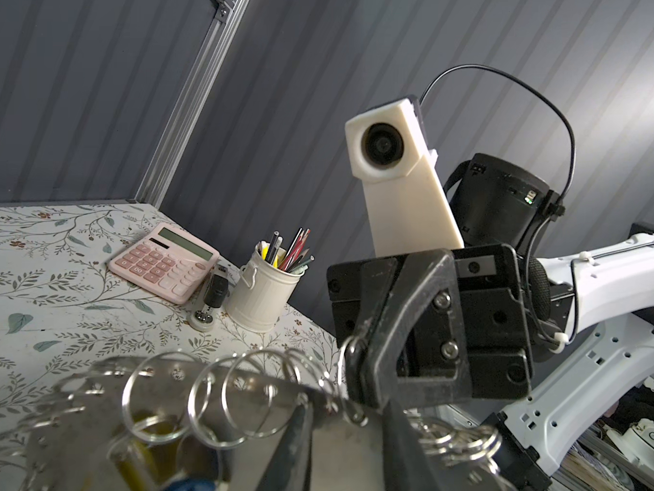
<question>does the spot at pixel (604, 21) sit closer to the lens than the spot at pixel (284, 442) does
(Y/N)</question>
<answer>N</answer>
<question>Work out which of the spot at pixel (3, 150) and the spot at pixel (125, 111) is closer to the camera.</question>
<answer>the spot at pixel (3, 150)</answer>
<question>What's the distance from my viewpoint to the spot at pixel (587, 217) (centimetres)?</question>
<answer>60.5cm</answer>
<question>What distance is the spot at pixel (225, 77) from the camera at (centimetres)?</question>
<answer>72.6cm</answer>
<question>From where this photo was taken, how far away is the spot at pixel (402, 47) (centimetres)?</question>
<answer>63.7cm</answer>
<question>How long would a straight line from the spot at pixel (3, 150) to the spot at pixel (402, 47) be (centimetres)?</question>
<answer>67.7cm</answer>
